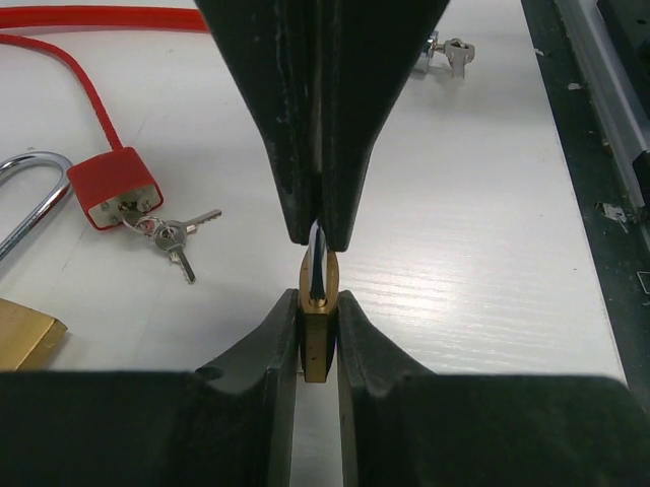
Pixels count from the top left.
Depth of pixel (x=491, y=289) from the viewer, in metres? Round it. -> 0.17 m.
Report the depth value at pixel (x=478, y=251). [metres] Round it. -> 0.18 m.
how far is it pixel (x=546, y=208) to pixel (x=491, y=289)
[metres] Round it. -> 0.06 m.
Please tell me the depth of pixel (x=546, y=208) as seen from the camera. [metres] Round it. -> 0.20 m.
Need depth of pixel (x=184, y=49) from the camera. [metres] Round it. -> 0.27 m.
